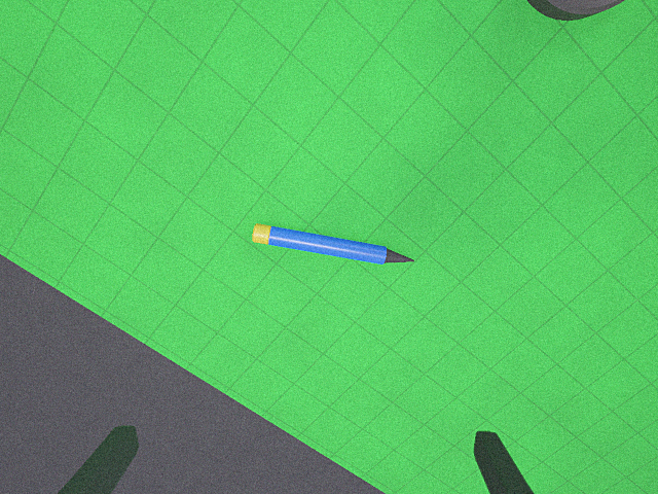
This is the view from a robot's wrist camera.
straight-line distance point column 436, row 464 to the marker at column 326, row 245: 28.8 cm.
the marker at column 326, row 245 z distance from camera: 29.5 cm.
farther of point column 597, row 55 and point column 42, row 306: Point column 42, row 306.
